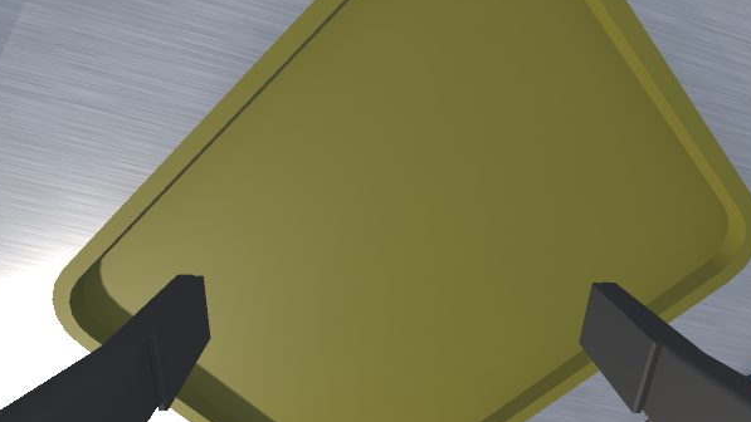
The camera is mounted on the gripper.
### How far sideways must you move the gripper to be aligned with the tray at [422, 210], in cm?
Right by 1.6 centimeters

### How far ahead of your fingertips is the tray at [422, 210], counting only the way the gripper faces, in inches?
3.2 inches

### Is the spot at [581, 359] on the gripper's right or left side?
Right

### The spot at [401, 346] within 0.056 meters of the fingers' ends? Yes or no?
No

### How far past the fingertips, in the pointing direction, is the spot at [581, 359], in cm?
7.7 centimeters

